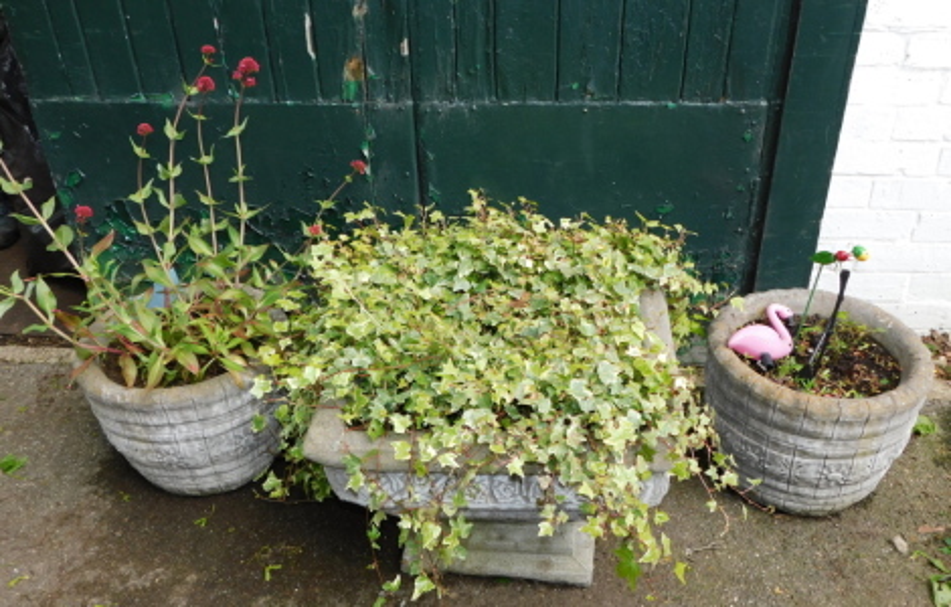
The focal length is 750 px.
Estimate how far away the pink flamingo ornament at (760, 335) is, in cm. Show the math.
Edge pixels: (727, 342), (793, 342)
Physical size ~ 21.9 cm
Size in pixels = 793 - 727 = 66 px
Distance = focal length * physical size / size in pixels = 750 * 21.9 / 66 = 248.9 cm
